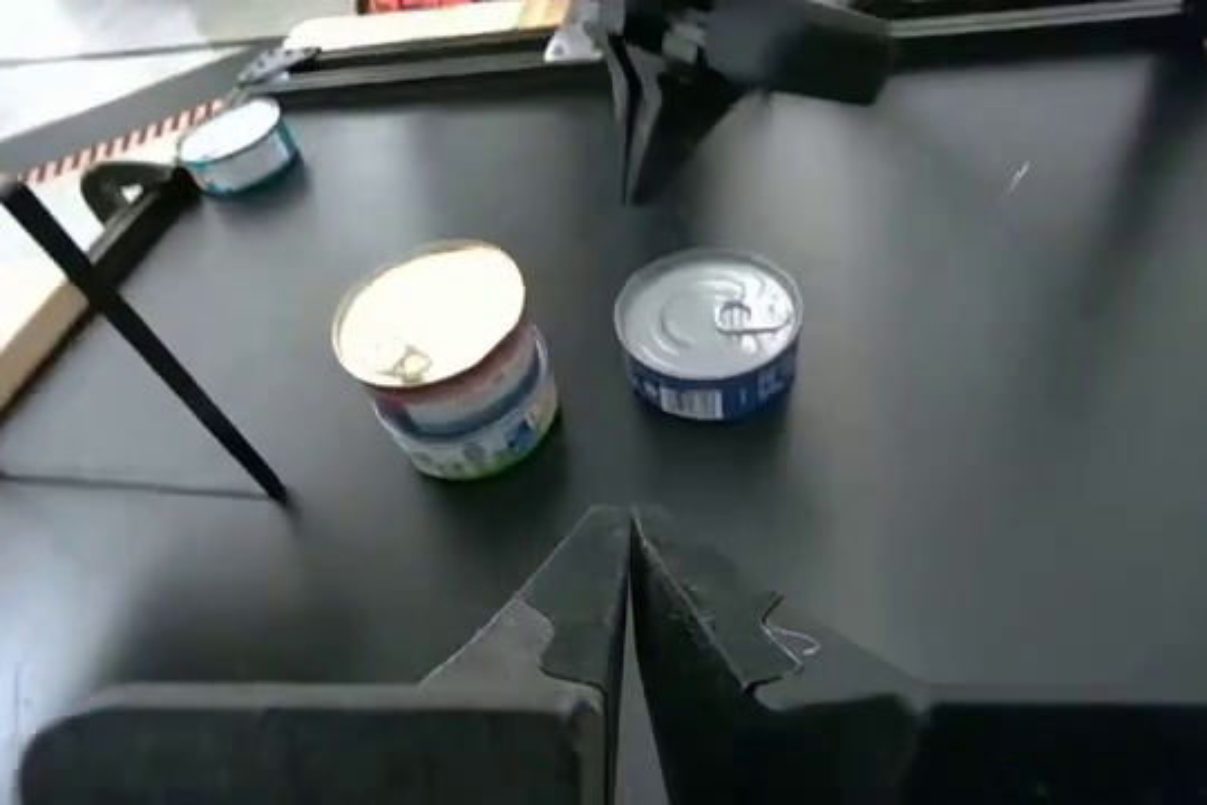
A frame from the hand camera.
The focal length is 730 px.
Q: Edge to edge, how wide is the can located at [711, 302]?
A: 8.0 cm
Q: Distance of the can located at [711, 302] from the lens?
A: 33.8 cm
